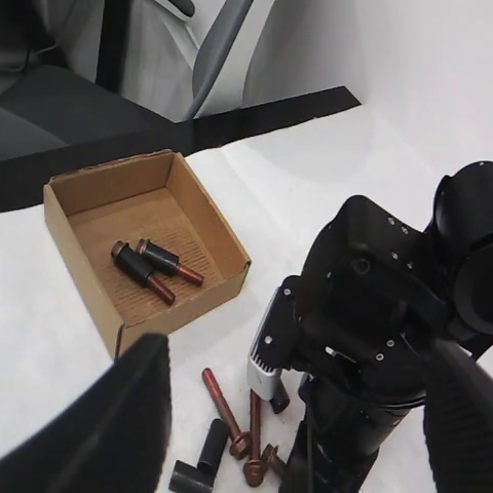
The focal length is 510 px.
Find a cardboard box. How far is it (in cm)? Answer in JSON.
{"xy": [74, 241], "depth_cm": 40.9}
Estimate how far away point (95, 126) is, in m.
0.931
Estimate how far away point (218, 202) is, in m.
0.567
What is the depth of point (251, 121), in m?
0.673
